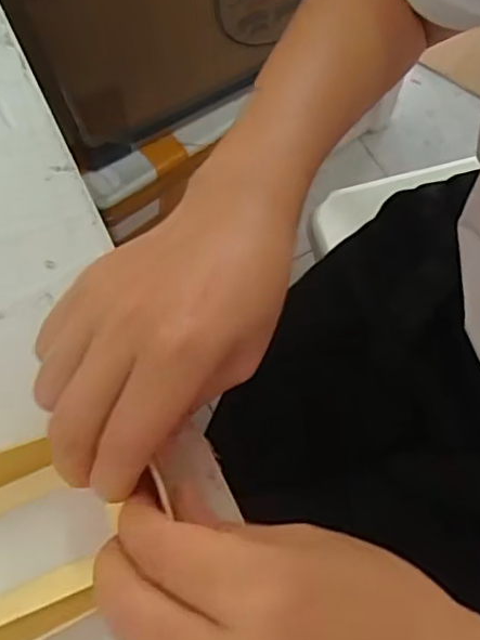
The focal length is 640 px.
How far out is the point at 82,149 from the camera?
73.4 centimetres

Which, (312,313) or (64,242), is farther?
(312,313)

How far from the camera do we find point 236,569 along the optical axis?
0.645ft

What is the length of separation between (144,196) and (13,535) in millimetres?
566

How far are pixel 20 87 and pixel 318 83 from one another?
0.156 metres

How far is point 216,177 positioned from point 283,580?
0.147 m

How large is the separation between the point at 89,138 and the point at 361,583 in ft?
2.034

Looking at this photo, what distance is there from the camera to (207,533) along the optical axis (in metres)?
0.208

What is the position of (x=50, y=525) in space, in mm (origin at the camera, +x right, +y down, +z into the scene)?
(-70, 74, 262)

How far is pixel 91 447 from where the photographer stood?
224 millimetres

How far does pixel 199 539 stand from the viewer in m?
0.207

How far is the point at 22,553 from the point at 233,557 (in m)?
0.100

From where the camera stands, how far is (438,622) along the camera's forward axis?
0.716ft

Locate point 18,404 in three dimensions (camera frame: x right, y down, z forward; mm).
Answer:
(-90, 32, 278)

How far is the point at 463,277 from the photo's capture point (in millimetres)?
399

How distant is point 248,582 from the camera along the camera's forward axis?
19.3cm

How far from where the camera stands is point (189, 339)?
8.43 inches

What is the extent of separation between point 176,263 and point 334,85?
146mm

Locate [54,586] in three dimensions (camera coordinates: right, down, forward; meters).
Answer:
(-0.065, 0.091, 0.254)
